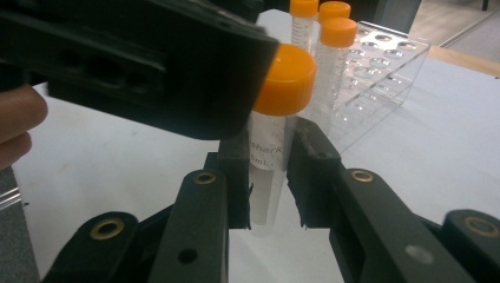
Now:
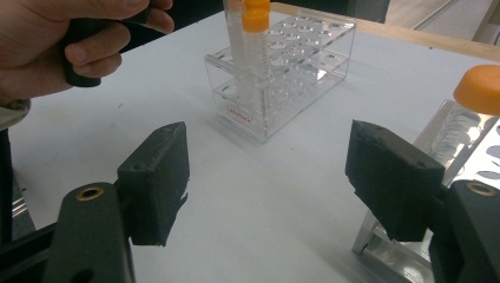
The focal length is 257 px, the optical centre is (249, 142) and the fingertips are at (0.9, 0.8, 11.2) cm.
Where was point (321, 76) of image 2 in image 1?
[380, 100]
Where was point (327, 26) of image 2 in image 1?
[394, 44]
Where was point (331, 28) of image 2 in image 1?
[400, 47]
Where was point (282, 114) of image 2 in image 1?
[337, 143]
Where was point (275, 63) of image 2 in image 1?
[344, 84]
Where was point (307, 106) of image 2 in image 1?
[362, 134]
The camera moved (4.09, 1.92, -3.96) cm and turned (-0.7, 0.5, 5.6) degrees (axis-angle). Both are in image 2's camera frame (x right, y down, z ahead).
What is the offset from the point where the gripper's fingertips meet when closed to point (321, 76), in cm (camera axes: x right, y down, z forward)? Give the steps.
Same point in image 1: (380, 100)
Lens distortion: small
With the camera's turn undone = (380, 100) rotated by (0.7, -0.5, -5.6) degrees = (373, 85)
Shift in x = 373 − 321 = 52 px
Pixels from centre = 373 − 249 = 124 px
Depth = (focal length × move right − pixels from centre × move ahead) / shift = (257 × 4.09 − 124 × (-3.96)) / 52 = (1051.13 − (-491.04)) / 52 = 1542.17 / 52 = 29.7 cm
Right of the camera = (x − centre x) × depth / focal length = (321 − 249) × 29.7 / 257 = 8.3 cm
Down from the camera = (y − centre y) × depth / focal length = (76 − 142) × 29.7 / 257 = -7.6 cm
Offset = (right, down, depth) − fingertips = (8.3, -7.6, 29.7) − (0.9, 0.8, 11.2) = (7.4, -8.4, 18.5) cm
If I closed now, would that point be between the fingertips? no
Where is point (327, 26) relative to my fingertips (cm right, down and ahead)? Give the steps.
Same point in image 1: (394, 44)
Lens distortion: small
With the camera's turn undone = (394, 44) rotated by (0.7, -0.5, -5.6) degrees = (381, 27)
Shift in x = 381 − 327 = 54 px
Pixels from centre = 381 − 249 = 132 px
Depth = (focal length × move right − pixels from centre × move ahead) / shift = (257 × 4.09 − 132 × (-3.96)) / 54 = (1051.13 − (-522.72)) / 54 = 1573.85 / 54 = 29.1 cm
Right of the camera = (x − centre x) × depth / focal length = (327 − 249) × 29.1 / 257 = 8.8 cm
Down from the camera = (y − centre y) × depth / focal length = (26 − 142) × 29.1 / 257 = -13.1 cm
Offset = (right, down, depth) − fingertips = (8.8, -13.1, 29.1) − (0.9, 0.8, 11.2) = (7.9, -13.9, 17.9) cm
If I closed now, would that point be between the fingertips? no
